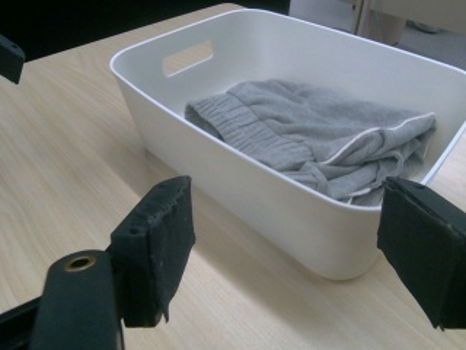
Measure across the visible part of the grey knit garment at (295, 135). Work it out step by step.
Actual span ≈ 22.5 cm
Opposite edges: (185, 110), (418, 164)
Span in the image = √((418 - 185)² + (164 - 110)²) = 239 px
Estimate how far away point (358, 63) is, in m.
0.320
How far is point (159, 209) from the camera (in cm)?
7.7
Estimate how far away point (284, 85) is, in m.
0.367
